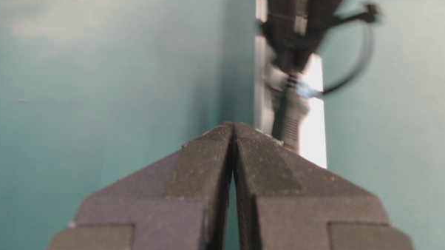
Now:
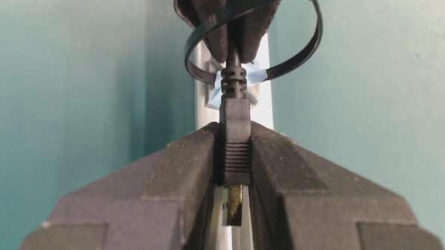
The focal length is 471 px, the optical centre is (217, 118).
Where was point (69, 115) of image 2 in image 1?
[157, 122]
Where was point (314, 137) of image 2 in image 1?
[350, 155]
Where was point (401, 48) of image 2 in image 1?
[419, 92]
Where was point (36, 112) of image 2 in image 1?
[131, 118]
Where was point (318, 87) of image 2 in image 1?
[353, 117]
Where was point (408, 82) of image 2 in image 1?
[425, 118]
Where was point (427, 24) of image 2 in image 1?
[440, 76]
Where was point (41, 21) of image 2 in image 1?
[137, 52]
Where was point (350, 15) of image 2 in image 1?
[378, 64]
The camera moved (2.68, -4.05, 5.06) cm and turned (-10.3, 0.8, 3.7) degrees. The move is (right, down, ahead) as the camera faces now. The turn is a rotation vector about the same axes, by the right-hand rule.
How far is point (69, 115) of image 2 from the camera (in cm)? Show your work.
In image 1: (157, 122)
Lens distortion: small
Corrected for the turn = (157, 122) rotated by (10.3, -0.8, -3.7) degrees = (147, 41)
Shift in x = 147 - 69 = 78 px
Pixels from centre = 147 - 217 = -70 px
Depth = (focal length * move right - pixels from centre * move ahead) / shift = (471 * 2.68 - (-70) * 5.06) / 78 = (1262.28 - (-354.2)) / 78 = 1616.48 / 78 = 20.7 cm
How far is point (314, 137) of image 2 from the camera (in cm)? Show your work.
In image 1: (350, 155)
Lens distortion: small
Corrected for the turn = (350, 155) rotated by (10.3, -0.8, -3.7) degrees = (343, 62)
Shift in y = 62 - 137 = -75 px
Pixels from centre = 62 - 118 = -56 px
Depth = (focal length * move down - pixels from centre * move ahead) / shift = (471 * (-4.05) - (-56) * 5.06) / (-75) = (-1907.55 - (-283.36)) / (-75) = -1624.19 / (-75) = 21.7 cm
